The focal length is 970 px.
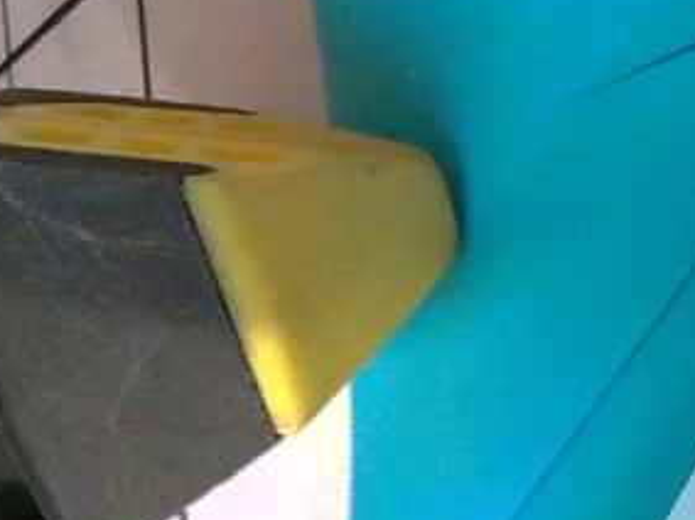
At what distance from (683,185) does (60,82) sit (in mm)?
213

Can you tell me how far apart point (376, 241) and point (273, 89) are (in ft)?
0.221

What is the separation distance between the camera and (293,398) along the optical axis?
4.75 inches

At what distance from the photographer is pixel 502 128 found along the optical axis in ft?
0.431

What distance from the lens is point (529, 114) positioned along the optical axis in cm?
12.8

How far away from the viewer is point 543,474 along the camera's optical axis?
122mm

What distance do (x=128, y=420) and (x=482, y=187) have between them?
0.056 metres

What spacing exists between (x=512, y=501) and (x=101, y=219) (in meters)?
0.063

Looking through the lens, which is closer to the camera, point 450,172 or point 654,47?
point 654,47

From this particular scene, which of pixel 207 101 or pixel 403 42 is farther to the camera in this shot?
pixel 207 101

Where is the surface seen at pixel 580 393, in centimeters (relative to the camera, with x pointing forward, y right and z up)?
(11.8, 2.9, -1.7)

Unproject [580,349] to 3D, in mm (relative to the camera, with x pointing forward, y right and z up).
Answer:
(118, 29, -11)

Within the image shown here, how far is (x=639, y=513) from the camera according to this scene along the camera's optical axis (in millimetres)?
108

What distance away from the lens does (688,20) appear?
0.351 feet

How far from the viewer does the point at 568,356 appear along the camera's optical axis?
0.392 feet

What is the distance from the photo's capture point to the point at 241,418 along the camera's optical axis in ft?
0.399

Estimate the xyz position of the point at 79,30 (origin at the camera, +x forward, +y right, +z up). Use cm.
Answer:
(26.8, -6.9, 5.9)

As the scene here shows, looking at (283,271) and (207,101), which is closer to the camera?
(283,271)

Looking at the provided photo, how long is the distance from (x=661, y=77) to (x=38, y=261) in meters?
0.074

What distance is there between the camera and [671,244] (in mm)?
108

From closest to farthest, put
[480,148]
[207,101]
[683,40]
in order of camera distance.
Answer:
1. [683,40]
2. [480,148]
3. [207,101]

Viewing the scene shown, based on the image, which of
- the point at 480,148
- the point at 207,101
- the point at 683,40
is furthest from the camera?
the point at 207,101
